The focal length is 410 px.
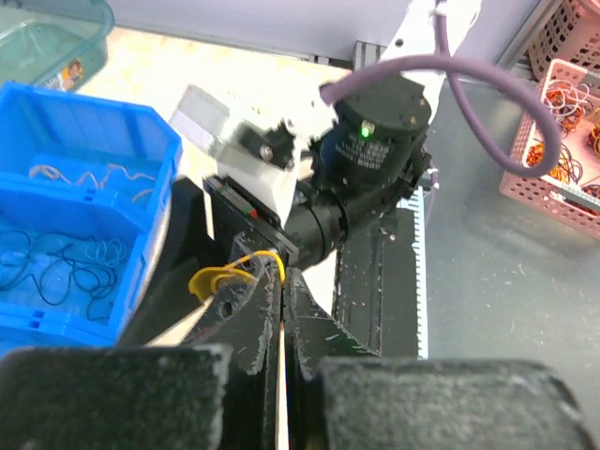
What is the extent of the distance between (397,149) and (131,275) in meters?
0.381

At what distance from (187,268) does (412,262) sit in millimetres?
437

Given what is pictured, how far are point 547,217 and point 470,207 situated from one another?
13.4cm

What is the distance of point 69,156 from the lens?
2.024ft

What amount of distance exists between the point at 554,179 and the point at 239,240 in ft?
1.924

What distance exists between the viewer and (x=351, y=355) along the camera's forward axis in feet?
0.239

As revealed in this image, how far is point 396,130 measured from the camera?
22.6cm

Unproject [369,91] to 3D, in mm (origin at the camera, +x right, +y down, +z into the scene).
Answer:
(40, -77, 235)

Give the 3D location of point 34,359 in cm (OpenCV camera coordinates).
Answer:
(-2.2, 1.1, 3.3)

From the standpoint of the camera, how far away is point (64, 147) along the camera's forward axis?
0.618m

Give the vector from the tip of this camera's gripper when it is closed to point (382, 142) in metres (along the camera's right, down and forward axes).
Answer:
(0.053, -0.066, 0.084)

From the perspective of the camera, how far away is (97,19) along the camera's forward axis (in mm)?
694

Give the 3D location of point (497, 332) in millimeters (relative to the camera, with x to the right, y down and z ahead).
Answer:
(279, 152, 583)

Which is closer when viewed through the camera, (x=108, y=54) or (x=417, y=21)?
(x=417, y=21)

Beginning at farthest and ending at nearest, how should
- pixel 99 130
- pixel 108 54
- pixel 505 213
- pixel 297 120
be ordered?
pixel 108 54, pixel 505 213, pixel 99 130, pixel 297 120

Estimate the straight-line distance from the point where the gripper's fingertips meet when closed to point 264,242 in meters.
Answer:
0.065

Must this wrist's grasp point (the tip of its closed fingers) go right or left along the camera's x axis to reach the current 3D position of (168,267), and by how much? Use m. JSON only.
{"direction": "left", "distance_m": 0.073}

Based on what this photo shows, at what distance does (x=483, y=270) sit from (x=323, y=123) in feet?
1.671

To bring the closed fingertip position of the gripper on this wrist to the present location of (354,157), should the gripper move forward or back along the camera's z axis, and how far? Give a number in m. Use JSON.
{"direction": "forward", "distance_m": 0.095}

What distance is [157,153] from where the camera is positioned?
0.615 m

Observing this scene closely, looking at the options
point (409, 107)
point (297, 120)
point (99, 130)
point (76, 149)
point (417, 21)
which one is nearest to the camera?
point (297, 120)

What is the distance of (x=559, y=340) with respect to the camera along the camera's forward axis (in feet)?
1.937

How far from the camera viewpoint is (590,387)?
56.5cm

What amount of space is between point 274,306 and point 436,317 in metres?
0.528

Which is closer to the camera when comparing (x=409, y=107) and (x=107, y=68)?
(x=409, y=107)

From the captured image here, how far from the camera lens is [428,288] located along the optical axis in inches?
23.61
